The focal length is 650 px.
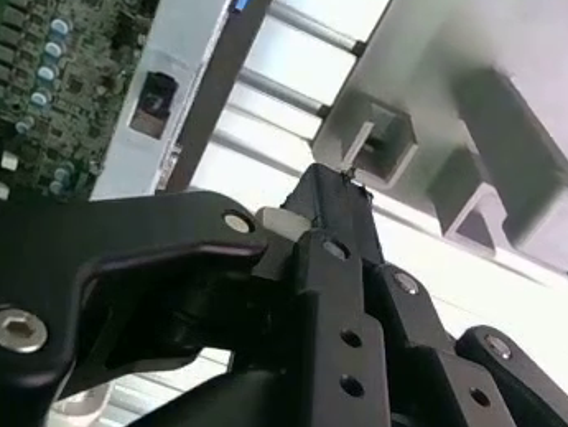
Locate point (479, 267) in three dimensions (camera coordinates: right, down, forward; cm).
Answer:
(12.5, 3.5, 41.6)

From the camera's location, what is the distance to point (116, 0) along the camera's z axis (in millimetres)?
323

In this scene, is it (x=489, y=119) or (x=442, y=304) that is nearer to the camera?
(x=489, y=119)

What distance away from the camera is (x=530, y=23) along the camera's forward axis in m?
0.331

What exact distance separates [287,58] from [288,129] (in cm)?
4.1

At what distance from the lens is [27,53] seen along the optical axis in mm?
337

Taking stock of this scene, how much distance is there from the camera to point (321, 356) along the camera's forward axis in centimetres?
8.6

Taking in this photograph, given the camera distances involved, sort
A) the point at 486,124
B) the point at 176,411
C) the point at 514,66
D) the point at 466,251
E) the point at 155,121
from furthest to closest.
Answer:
the point at 466,251, the point at 514,66, the point at 486,124, the point at 155,121, the point at 176,411

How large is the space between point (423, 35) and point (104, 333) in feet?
0.926

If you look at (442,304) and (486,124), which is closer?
(486,124)

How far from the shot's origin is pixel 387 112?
13.77 inches

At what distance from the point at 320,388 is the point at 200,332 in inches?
1.37

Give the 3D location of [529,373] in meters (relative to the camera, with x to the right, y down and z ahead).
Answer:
(0.042, 0.028, 0.111)

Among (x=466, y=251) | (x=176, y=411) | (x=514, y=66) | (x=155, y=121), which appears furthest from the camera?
(x=466, y=251)

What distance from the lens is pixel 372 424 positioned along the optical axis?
78 mm

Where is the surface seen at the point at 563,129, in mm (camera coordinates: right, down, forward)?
(154, -46, 358)

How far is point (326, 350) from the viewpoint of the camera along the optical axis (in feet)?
0.287

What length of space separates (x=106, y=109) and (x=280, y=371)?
28.6cm

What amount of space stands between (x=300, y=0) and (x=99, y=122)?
12.5cm

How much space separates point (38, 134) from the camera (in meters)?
0.359

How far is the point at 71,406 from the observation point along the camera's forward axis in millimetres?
257

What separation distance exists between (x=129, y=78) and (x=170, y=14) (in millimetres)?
175

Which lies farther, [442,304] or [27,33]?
[442,304]
